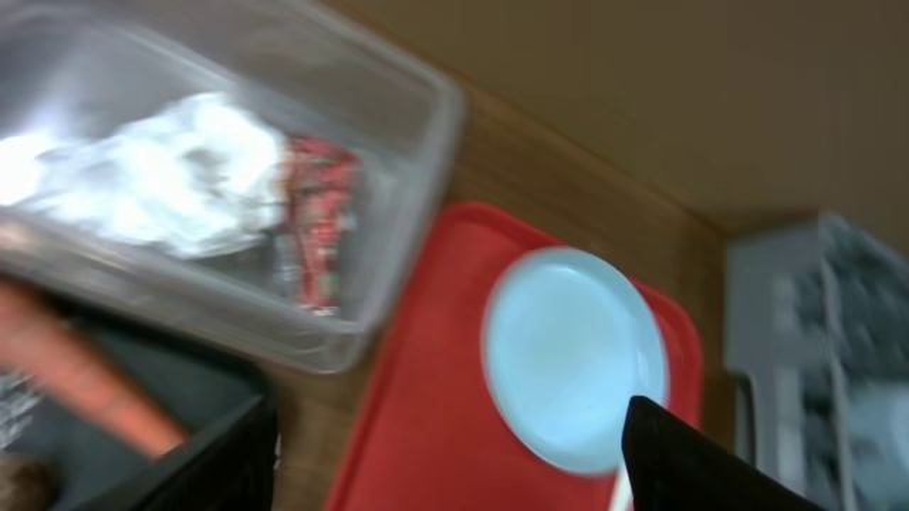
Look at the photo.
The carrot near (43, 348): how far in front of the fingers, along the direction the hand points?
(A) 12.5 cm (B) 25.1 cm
(A)

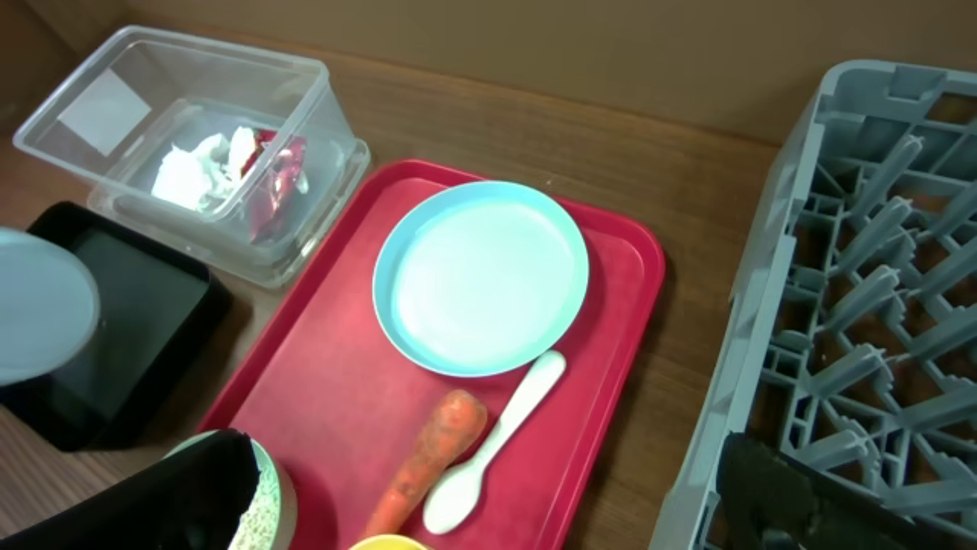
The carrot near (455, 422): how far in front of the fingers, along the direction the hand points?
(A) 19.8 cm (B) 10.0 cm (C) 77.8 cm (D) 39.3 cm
(A)

